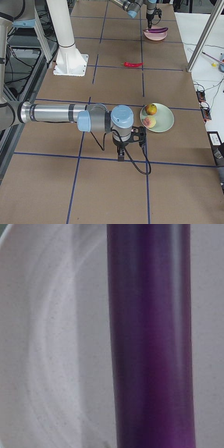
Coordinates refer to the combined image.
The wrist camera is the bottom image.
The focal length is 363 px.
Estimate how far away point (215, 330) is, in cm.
20.4
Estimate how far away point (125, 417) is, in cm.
17.9
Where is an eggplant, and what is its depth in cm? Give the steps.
Pixel: (150, 311)
Opposite edges: (109, 303), (189, 301)
Size in pixels = sqrt((189 - 109)**2 + (303 - 301)**2) = 80 px
Real size ~ 4.0 cm
Depth = focal length * real size / size in pixels = 363 * 4.0 / 80 = 18.1 cm
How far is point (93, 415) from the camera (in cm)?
21.1
